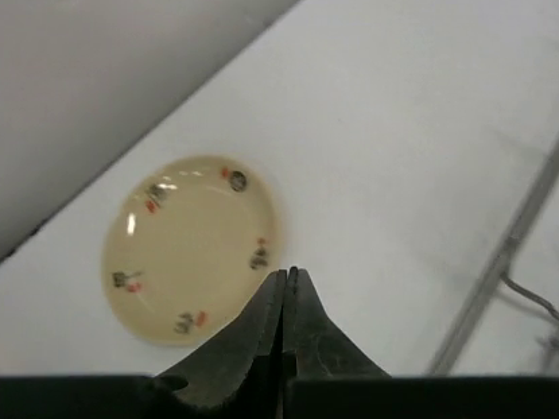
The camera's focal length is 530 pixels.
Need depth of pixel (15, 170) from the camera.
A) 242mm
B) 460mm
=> B)
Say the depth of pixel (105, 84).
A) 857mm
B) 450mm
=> B)
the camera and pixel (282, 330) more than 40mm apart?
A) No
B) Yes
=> B)
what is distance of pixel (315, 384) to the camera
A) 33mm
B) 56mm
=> A)
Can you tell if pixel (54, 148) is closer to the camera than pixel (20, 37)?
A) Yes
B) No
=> B)
